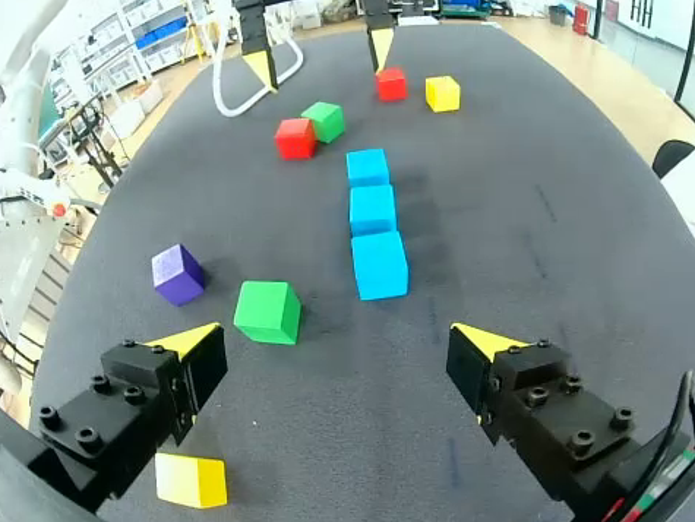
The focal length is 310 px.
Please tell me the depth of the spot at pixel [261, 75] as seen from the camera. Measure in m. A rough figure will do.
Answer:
0.21 m
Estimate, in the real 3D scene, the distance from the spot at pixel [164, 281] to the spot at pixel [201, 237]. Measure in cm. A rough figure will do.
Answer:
7 cm
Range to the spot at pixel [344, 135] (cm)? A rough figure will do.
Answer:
30 cm
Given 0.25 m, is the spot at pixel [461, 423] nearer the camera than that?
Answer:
yes
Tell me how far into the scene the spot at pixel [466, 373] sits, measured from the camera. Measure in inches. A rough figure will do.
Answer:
4 in
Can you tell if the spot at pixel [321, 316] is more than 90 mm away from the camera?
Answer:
yes
